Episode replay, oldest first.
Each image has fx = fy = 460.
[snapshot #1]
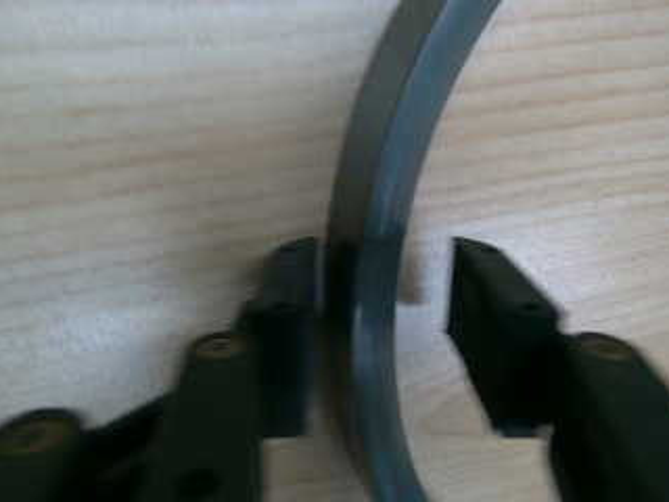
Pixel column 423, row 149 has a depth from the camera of 3.4 in.
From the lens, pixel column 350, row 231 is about 3.4 in away.
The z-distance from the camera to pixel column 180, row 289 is 4.0 in.
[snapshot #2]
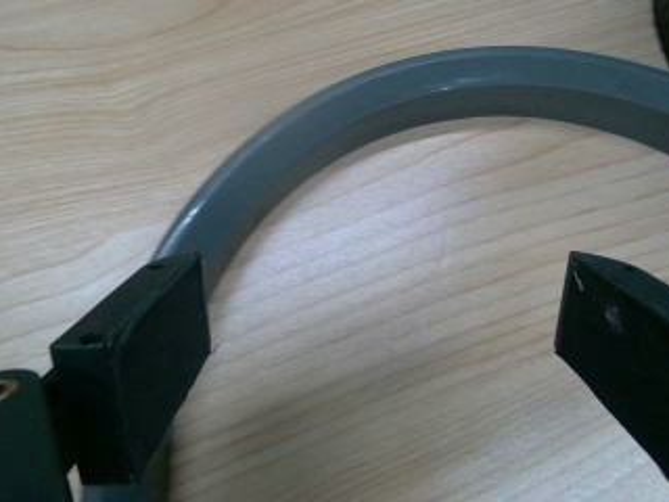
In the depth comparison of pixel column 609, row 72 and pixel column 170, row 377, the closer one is pixel column 170, row 377.
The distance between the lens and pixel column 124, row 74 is 6.7 in.
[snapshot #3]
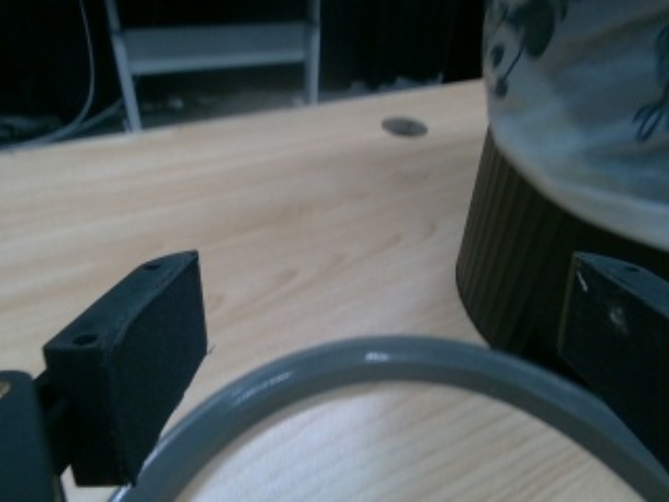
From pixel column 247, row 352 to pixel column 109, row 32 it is 63.6 in.
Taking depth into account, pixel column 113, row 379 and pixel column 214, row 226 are 10.4 in apart.
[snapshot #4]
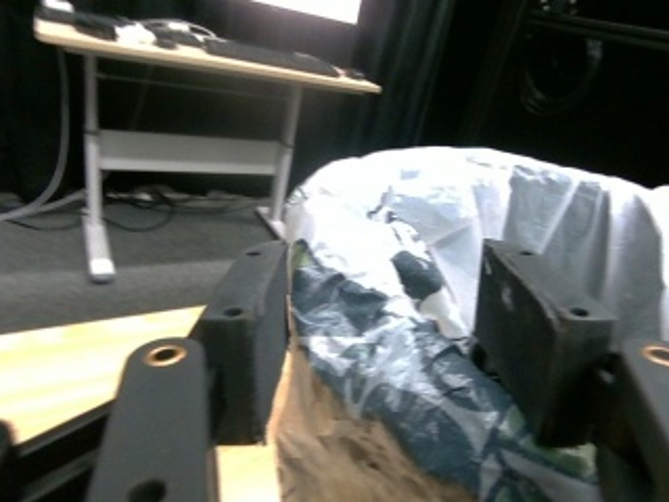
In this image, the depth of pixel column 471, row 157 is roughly 9.4 in.
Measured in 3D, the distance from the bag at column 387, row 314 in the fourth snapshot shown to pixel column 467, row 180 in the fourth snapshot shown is 6.3 in.
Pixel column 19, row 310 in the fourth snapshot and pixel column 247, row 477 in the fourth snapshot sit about 49.5 in from each other.
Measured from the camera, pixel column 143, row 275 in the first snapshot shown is 3.9 in away.
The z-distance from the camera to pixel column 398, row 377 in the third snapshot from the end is 5.2 in.
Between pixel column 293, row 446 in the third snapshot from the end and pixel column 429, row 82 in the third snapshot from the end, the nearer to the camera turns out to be pixel column 293, row 446 in the third snapshot from the end.
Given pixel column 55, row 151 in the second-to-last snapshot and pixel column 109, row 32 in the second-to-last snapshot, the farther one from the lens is pixel column 109, row 32 in the second-to-last snapshot.
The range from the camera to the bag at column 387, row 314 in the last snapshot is 3.3 in.
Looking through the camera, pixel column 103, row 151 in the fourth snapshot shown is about 64.4 in away.
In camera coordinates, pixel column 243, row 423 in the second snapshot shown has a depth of 4.9 in.
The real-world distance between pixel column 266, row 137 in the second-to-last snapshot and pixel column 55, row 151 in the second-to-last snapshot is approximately 7.2 in.
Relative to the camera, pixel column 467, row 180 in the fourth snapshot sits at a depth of 9.0 in.
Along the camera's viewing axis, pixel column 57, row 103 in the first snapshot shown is 3.5 in out.
